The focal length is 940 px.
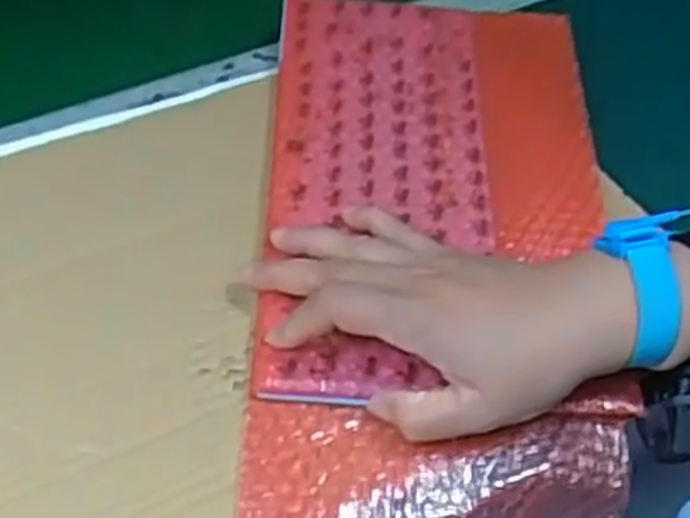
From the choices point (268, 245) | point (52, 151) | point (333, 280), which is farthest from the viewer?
point (52, 151)

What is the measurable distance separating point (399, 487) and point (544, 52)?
344 millimetres

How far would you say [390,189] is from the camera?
53.1 cm

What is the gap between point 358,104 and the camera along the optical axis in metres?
0.57

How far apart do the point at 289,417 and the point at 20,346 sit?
135 millimetres

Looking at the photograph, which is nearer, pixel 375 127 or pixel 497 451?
pixel 497 451

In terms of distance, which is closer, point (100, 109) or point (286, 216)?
point (286, 216)

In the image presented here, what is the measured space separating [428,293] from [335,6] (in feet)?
0.91

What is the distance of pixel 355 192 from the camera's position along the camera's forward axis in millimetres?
524

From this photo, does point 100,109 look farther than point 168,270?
Yes

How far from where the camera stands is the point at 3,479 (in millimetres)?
401

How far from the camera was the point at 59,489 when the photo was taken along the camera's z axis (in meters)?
0.40

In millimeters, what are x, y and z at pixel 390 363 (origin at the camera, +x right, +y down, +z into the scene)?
(22, 50, 449)

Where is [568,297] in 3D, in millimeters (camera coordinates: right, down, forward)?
(101, 18, 432)

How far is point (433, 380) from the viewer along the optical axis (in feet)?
1.46

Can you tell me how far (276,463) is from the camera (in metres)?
0.42

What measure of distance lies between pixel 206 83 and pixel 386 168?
5.46 inches

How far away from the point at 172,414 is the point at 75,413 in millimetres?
45

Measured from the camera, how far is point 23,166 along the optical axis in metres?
0.55

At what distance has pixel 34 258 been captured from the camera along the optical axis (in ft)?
1.60

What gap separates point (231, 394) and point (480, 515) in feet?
0.42

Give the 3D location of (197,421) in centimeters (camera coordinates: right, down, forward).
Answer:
(-6.8, 7.5, 43.0)

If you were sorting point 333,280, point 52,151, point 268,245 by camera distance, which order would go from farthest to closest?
point 52,151, point 268,245, point 333,280
